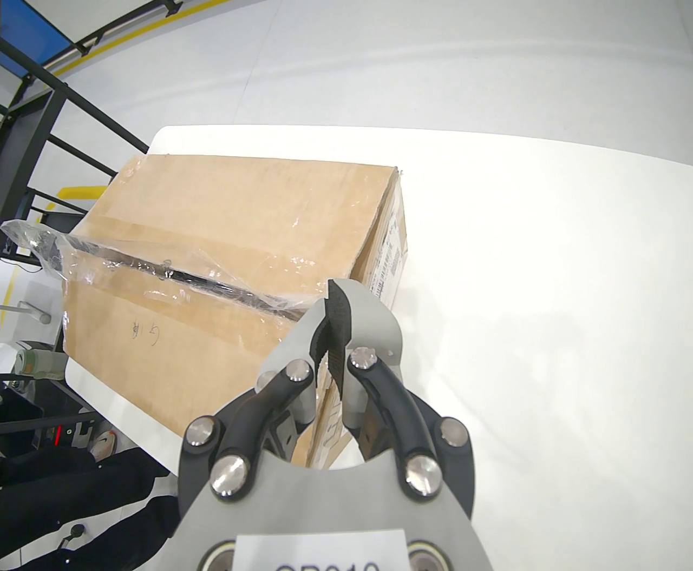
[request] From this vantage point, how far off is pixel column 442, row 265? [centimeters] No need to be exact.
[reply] Around 32 centimeters
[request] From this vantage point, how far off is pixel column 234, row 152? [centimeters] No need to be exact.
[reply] Around 48 centimeters
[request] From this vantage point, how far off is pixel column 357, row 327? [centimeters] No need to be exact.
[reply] Around 9 centimeters
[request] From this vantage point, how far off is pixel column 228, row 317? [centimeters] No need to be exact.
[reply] Around 20 centimeters
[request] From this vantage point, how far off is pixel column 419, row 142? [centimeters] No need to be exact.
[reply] Around 36 centimeters
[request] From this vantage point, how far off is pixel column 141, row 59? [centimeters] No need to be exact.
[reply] Around 190 centimeters
